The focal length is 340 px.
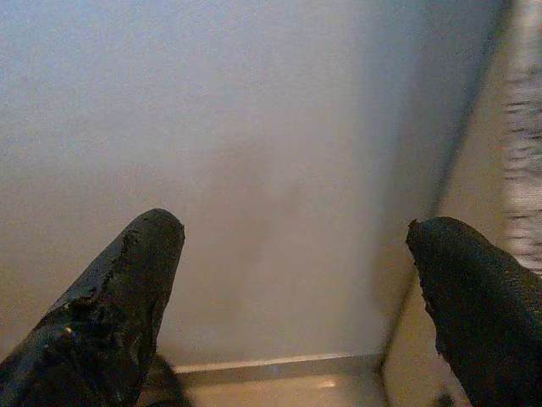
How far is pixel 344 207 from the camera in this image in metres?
0.416

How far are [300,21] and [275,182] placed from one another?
169 millimetres

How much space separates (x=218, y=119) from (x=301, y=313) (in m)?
0.394

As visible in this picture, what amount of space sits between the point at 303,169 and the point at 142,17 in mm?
204

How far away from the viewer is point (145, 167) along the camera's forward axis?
0.364 m

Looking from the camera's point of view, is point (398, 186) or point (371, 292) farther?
point (371, 292)

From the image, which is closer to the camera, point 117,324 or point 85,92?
point 117,324

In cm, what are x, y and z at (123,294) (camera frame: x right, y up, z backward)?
(-2.9, -1.8, -6.7)

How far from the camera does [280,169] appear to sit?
1.219 feet

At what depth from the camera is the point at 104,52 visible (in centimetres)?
28.4

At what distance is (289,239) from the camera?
1.490 feet

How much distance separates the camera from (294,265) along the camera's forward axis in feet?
1.621

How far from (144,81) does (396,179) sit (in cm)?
27.8

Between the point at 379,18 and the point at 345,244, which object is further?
the point at 345,244

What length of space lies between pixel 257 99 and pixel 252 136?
4.1 cm

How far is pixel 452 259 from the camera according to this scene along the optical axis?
0.265ft

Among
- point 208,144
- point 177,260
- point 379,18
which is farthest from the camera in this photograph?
point 208,144

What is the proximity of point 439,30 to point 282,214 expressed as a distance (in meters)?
0.246

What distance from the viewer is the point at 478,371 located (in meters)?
0.070

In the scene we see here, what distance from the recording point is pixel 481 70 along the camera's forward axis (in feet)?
0.974

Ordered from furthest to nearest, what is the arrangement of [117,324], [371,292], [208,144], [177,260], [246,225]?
[371,292] → [246,225] → [208,144] → [177,260] → [117,324]

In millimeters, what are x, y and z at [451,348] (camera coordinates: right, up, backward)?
(42, -34, -80)

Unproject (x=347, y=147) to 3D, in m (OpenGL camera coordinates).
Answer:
(0.078, 0.054, -0.353)
